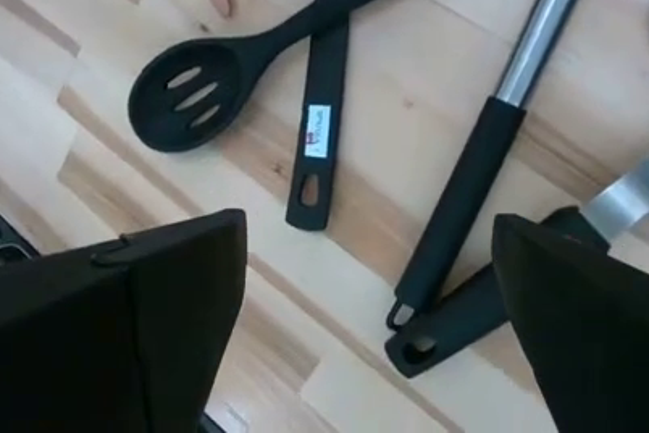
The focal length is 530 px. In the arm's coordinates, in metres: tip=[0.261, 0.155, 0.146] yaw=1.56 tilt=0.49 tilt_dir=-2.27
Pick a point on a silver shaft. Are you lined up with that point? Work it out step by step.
Silver shaft: pixel (633, 197)
Spot straight below the gripper: (469, 169)
Error right in the picture ≈ 0.068 m
Error up in the picture ≈ -0.008 m
Picture right, in the arm's axes = (cos(yaw), sin(yaw)) = (cos(1.56), sin(1.56)) = (0.011, 1.000)
Picture up, in the arm's axes = (-sin(yaw), cos(yaw)) = (-1.000, 0.011)
Move = error right * picture right + error up * picture up = 0.068 * (0.011, 1.000) + (-0.008) * (-1.000, 0.011) = (0.009, 0.068) m
Target = tip + move = (0.261, 0.155) + (0.009, 0.068) = (0.270, 0.223) m
Distance to move = sqrt(0.009^2 + 0.068^2) = 0.069 m
Lined up (within 0.02 m)? 0.069 >= 0.02, so no
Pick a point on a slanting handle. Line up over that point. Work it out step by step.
Slanting handle: pixel (486, 151)
Spot straight below the gripper: (469, 169)
Error right in the picture ≈ 0.008 m
Error up in the picture ≈ 0.009 m
Picture right, in the arm's axes = (cos(yaw), sin(yaw)) = (cos(1.56), sin(1.56)) = (0.011, 1.000)
Picture up, in the arm's axes = (-sin(yaw), cos(yaw)) = (-1.000, 0.011)
Move = error right * picture right + error up * picture up = 0.008 * (0.011, 1.000) + 0.009 * (-1.000, 0.011) = (-0.009, 0.008) m
Target = tip + move = (0.261, 0.155) + (-0.009, 0.008) = (0.252, 0.163) m
Distance to move = sqrt((-0.009)^2 + 0.008^2) = 0.012 m
Lined up to begin with (within 0.02 m)? 0.012 < 0.02, so yes
